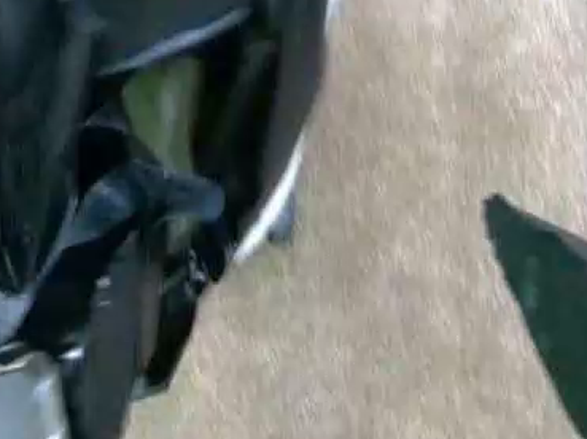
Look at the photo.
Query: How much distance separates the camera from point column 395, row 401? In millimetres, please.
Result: It's roughly 378 mm from the lens.
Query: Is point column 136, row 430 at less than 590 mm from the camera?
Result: yes
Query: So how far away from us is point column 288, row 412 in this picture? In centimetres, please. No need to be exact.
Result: Looks like 37 cm.
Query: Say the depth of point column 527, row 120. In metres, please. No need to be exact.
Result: Approximately 0.45 m.
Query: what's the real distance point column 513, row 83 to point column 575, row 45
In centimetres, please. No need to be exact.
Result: Around 7 cm.
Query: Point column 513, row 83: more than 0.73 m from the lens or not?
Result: no
